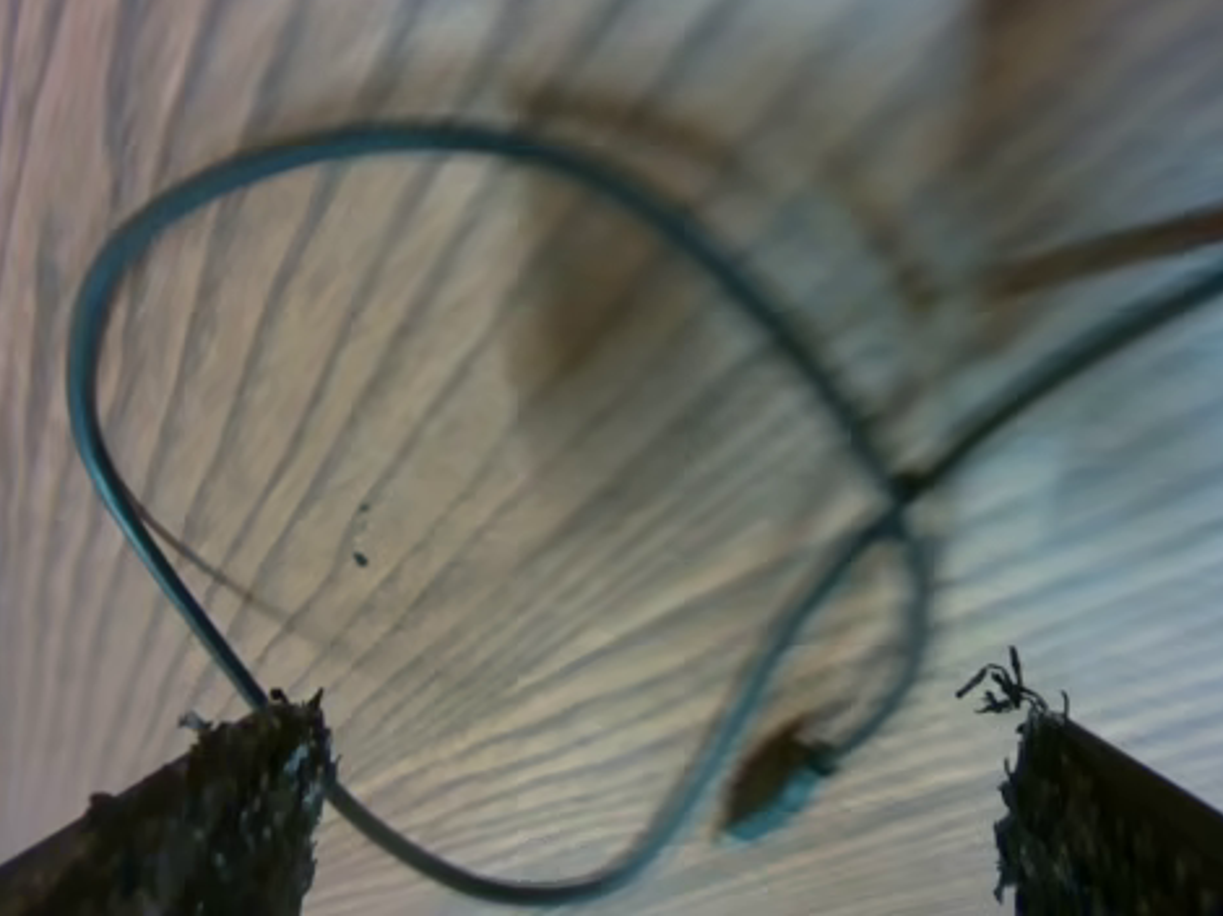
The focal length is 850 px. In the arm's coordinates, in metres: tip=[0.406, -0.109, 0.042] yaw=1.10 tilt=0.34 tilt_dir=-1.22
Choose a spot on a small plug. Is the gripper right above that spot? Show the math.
Small plug: pixel (779, 774)
Going straight down, the gripper lands at: (751, 477)
Offset right in the image ≈ 0.010 m
Offset up in the image ≈ -0.081 m
Image right, in the arm's axes = (cos(yaw), sin(yaw)) = (cos(1.10), sin(1.10)) = (0.454, 0.891)
Image up, in the arm's axes = (-sin(yaw), cos(yaw)) = (-0.891, 0.454)
Move = offset right × image right + offset up × image up = 0.010 × (0.454, 0.891) + (-0.081) × (-0.891, 0.454) = (0.077, -0.028) m
Target = tip + move = (0.406, -0.109) + (0.077, -0.028) = (0.483, -0.137) m
Length of the move = √(0.077² + (-0.028)²) = 0.082 m
Lined up (within 0.02 m)? 0.082 ≥ 0.02, so no
